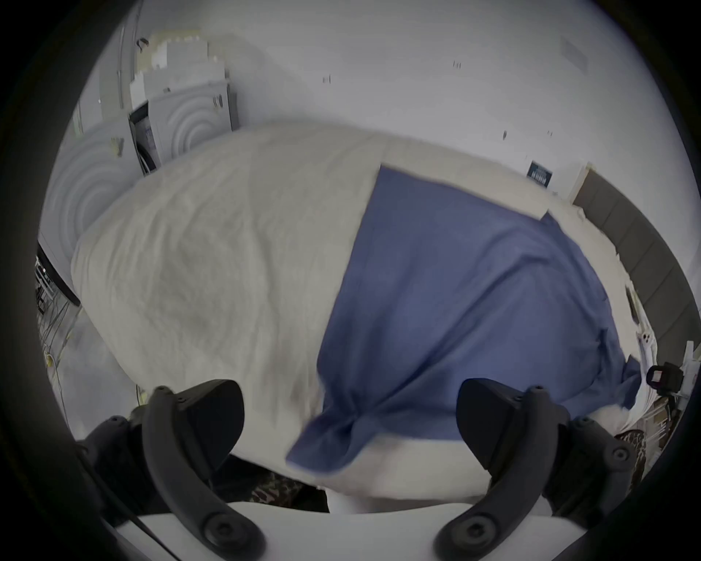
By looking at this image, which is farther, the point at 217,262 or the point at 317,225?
the point at 317,225

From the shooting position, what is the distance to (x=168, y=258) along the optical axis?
22.4 centimetres

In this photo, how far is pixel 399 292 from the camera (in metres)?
0.22

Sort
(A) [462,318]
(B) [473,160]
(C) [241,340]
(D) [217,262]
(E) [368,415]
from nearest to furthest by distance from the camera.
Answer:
(E) [368,415] < (C) [241,340] < (A) [462,318] < (D) [217,262] < (B) [473,160]

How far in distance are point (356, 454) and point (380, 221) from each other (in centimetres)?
28.5

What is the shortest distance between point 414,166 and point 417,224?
10.93 inches

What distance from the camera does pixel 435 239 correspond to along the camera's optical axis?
285mm

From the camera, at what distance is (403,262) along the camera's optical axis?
9.84 inches

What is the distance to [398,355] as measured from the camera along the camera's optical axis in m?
0.18

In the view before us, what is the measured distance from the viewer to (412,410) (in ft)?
0.49

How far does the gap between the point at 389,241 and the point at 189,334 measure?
26.4 cm

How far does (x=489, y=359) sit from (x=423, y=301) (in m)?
0.10

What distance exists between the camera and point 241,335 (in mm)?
176

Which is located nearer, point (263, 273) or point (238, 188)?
point (263, 273)

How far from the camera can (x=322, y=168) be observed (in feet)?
1.34

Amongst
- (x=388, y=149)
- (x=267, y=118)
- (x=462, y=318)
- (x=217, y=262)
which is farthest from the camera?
(x=267, y=118)

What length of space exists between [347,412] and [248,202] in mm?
344

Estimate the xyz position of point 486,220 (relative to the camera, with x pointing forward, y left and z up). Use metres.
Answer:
(0.343, -0.270, 0.121)

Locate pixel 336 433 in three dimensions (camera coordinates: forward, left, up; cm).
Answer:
(13.5, 1.2, -12.0)

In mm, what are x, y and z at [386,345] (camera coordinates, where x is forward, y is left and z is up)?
(184, -32, -59)

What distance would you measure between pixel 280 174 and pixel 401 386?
43.2 cm

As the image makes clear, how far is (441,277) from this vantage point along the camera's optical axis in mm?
240

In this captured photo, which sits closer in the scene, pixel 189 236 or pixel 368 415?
pixel 368 415
